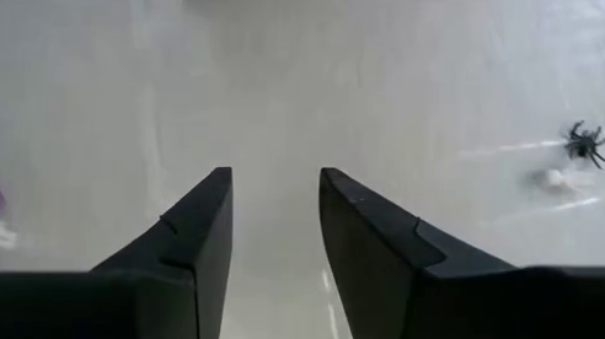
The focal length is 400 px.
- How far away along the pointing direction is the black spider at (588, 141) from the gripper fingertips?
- The black spider at (588, 141) is 17.0 centimetres ahead.
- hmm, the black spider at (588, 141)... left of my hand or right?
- Right, I think.
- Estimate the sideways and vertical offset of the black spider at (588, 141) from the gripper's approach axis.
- It's 23.8 centimetres right and 5.7 centimetres down in the gripper's frame.
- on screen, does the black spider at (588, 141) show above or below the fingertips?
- The black spider at (588, 141) appears above the fingertips in the frame.
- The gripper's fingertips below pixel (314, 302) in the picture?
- No.
